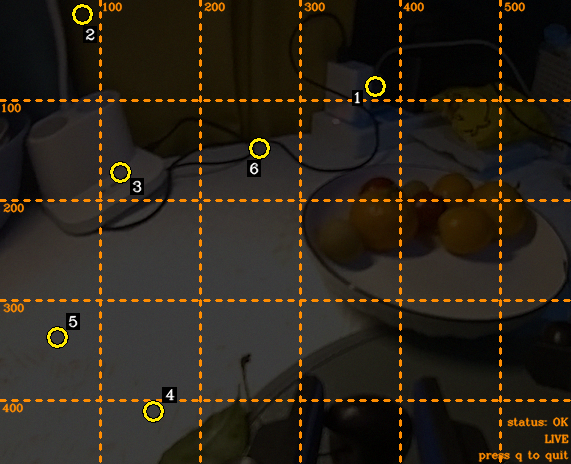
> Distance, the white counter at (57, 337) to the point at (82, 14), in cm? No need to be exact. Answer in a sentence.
distance from the white counter at (57, 337) to the point at (82, 14) is roughly 26 centimetres
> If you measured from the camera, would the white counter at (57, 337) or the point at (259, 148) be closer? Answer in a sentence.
Weighing the white counter at (57, 337) against the point at (259, 148) for camera distance, the nearer is the white counter at (57, 337).
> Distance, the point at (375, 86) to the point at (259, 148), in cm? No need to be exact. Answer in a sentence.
The actual distance between the point at (375, 86) and the point at (259, 148) is close to 14 centimetres.
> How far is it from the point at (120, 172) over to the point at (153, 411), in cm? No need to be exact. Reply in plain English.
Straight-line distance, the point at (120, 172) to the point at (153, 411): 23 centimetres.
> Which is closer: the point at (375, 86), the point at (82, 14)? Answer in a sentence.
Between the point at (375, 86) and the point at (82, 14), the one closer to the camera is the point at (82, 14).
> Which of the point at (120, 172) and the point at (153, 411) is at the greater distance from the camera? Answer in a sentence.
Given the point at (120, 172) and the point at (153, 411), the farther one from the lens is the point at (120, 172).
